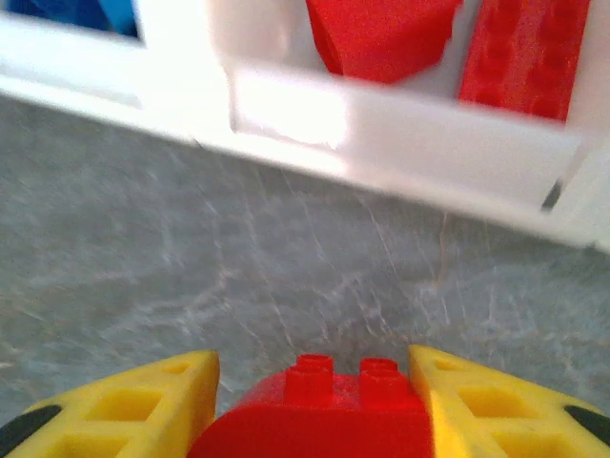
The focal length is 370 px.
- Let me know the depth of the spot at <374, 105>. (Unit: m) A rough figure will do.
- 0.10 m
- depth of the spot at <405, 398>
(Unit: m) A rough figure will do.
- 0.08 m
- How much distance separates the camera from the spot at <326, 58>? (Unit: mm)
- 139 mm
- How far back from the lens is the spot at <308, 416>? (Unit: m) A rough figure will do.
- 0.08 m
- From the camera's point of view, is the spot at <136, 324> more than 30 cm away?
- no
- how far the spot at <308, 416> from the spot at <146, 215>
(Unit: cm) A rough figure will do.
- 11 cm
